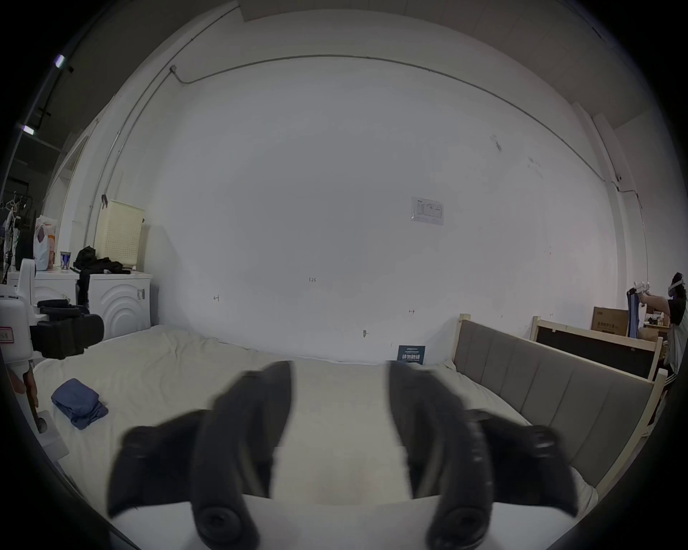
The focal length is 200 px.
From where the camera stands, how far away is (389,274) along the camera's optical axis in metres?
1.189

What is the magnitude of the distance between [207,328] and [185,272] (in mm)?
437

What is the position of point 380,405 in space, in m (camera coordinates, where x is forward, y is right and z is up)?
(0.674, 0.140, -0.503)

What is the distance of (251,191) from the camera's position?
1195 millimetres

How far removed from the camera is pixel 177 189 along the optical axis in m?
1.195

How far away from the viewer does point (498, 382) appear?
24.70 inches

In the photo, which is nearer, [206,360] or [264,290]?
[206,360]

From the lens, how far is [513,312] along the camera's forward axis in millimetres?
1181

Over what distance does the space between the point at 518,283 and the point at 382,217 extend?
3.850 feet

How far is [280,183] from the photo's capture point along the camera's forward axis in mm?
1196

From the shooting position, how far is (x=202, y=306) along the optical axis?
46.29 inches

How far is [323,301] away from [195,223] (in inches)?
43.11

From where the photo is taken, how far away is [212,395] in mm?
554

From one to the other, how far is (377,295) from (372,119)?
4.160ft

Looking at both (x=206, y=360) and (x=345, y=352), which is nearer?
(x=206, y=360)

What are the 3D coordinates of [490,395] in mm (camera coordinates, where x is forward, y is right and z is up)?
(629, 631, -518)

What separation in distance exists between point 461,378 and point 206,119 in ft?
8.947

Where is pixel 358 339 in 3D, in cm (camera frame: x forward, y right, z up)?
(117.6, 8.3, -38.3)

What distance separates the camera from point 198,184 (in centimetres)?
119.5

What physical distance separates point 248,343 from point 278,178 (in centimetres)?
109.0

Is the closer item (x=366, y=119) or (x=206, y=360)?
(x=206, y=360)
